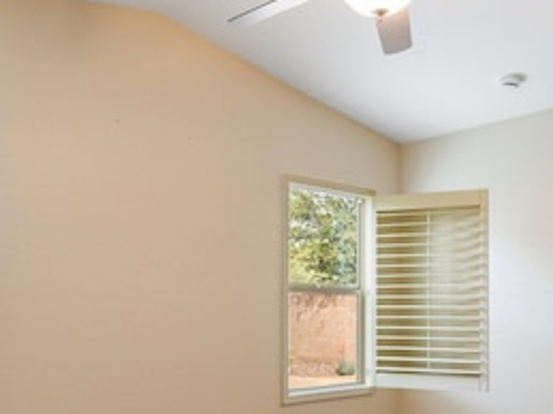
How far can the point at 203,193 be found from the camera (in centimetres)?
401

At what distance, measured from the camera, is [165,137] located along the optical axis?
388cm

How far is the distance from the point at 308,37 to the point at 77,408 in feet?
8.16

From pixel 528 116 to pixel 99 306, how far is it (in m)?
3.13

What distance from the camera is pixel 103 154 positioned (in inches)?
143

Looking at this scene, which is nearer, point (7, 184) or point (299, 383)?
point (7, 184)

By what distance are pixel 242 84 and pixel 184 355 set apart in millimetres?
1810

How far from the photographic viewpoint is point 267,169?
4372mm

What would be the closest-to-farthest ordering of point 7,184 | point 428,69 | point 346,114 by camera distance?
point 7,184 < point 428,69 < point 346,114

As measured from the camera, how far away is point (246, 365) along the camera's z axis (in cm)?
406

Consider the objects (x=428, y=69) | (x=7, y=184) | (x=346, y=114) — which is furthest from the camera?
(x=346, y=114)

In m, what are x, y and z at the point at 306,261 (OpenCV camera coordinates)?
(0.22, 0.42, 4.61)

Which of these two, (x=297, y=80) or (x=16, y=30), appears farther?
(x=297, y=80)

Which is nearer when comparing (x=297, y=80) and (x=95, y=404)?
(x=95, y=404)

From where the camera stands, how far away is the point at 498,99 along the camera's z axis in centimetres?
429

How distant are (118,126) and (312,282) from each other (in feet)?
5.89

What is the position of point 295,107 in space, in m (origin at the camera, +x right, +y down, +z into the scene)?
(0.14, -0.67, 4.59)

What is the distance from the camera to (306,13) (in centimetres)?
361

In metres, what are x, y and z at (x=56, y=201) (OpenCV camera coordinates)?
(-1.17, -0.01, 3.42)

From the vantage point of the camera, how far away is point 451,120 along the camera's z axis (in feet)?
15.5

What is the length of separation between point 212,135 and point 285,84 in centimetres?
74

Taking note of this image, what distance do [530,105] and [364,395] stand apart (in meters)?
2.40

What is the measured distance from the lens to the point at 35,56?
3.47 metres
